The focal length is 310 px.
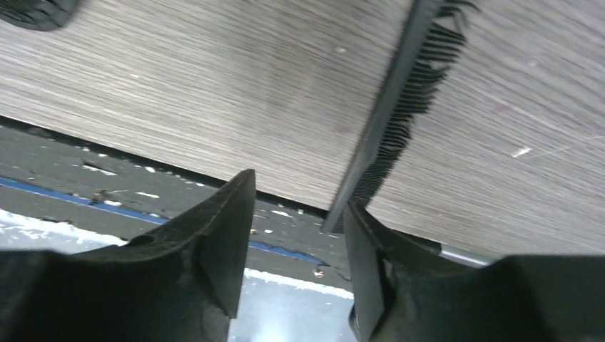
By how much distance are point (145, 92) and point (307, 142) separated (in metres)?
0.083

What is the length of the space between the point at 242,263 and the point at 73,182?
15.6cm

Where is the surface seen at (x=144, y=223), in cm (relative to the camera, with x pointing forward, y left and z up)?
(23.3, 12.2, -3.9)

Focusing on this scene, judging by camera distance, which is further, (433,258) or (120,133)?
(120,133)

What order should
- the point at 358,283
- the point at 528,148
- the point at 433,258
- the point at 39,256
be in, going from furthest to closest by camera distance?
the point at 528,148 > the point at 358,283 > the point at 433,258 > the point at 39,256

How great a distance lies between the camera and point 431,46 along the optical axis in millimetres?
120

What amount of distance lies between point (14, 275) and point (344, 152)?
146mm

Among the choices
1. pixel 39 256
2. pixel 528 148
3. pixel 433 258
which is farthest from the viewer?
pixel 528 148

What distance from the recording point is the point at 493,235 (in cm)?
22.2

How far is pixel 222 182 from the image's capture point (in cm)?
19.7

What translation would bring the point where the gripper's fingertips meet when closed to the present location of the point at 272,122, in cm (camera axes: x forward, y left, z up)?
(0.5, 1.3, 4.2)

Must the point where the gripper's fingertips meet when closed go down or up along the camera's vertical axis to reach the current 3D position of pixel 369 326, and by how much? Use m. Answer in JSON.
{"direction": "down", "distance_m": 0.031}

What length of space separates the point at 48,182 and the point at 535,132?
0.293 m

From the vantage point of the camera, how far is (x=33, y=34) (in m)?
0.127

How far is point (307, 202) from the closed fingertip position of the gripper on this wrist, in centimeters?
5.7

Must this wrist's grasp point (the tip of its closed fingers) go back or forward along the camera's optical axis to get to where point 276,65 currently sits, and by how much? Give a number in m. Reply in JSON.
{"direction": "back", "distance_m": 0.019}

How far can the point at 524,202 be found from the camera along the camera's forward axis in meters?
0.191

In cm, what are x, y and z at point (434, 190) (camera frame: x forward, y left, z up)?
(18.7, -7.9, -1.1)

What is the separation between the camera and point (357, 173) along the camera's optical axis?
0.589 ft

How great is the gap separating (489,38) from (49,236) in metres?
0.341

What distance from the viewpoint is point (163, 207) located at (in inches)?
8.71

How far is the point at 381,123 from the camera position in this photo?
150 mm

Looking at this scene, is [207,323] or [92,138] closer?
[207,323]

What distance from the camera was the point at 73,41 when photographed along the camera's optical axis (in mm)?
128

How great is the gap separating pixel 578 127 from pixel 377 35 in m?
0.110

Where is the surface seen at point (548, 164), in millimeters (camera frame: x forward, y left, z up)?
(164, -132, 4)

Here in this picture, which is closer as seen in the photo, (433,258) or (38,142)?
(433,258)
